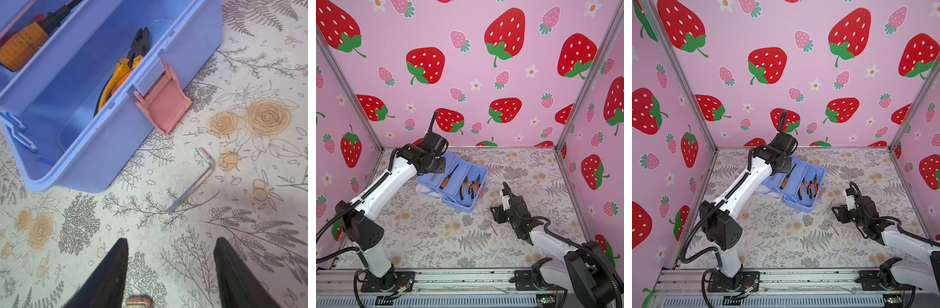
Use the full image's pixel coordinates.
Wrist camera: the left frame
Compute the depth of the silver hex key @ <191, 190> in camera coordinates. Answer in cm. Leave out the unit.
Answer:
16.5
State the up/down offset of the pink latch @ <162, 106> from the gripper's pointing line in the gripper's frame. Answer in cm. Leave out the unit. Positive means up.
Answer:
4.4
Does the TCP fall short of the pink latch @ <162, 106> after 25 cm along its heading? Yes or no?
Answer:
no
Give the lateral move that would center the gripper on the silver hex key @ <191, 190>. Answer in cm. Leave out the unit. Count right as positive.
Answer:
2.1
